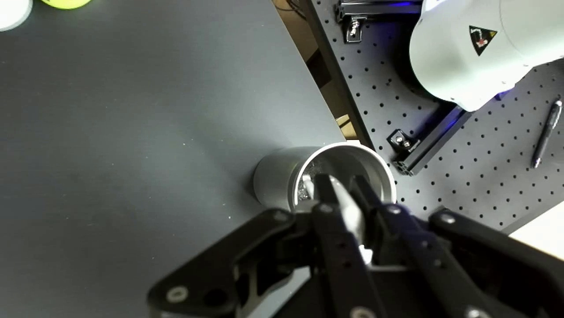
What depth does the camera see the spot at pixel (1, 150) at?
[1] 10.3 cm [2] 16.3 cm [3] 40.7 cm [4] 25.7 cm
[3] 40.7 cm
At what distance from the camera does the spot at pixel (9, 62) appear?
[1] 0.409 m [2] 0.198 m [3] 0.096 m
[1] 0.409 m
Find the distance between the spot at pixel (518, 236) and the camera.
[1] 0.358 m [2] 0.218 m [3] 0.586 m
[3] 0.586 m
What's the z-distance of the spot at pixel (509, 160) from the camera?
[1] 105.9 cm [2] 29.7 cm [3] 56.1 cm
[3] 56.1 cm
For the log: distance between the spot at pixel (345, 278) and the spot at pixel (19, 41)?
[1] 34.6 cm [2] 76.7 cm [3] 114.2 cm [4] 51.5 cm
[4] 51.5 cm
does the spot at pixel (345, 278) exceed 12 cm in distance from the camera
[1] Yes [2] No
[2] No
